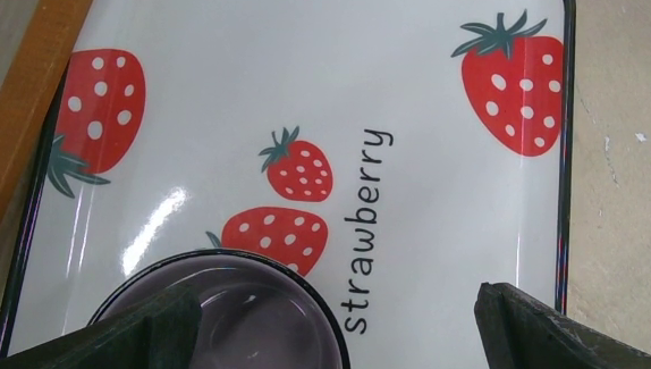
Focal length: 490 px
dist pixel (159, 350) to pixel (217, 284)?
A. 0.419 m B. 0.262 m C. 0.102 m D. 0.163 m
C.
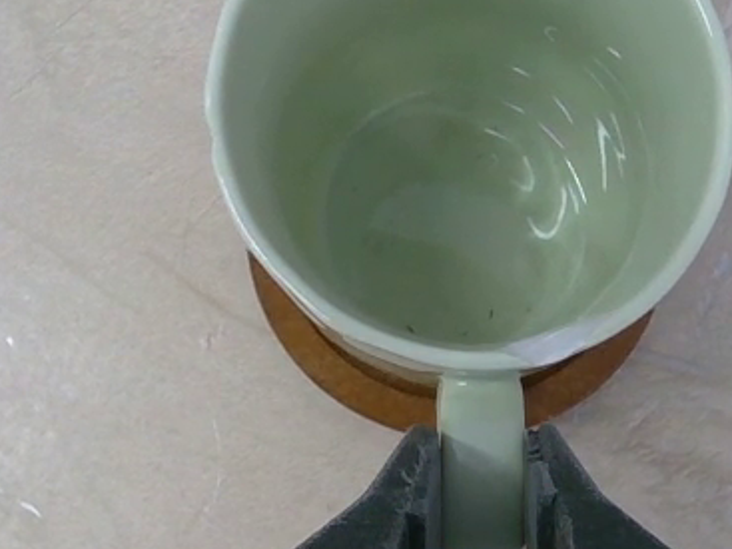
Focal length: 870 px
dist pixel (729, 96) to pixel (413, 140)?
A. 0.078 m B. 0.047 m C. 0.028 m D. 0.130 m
A.
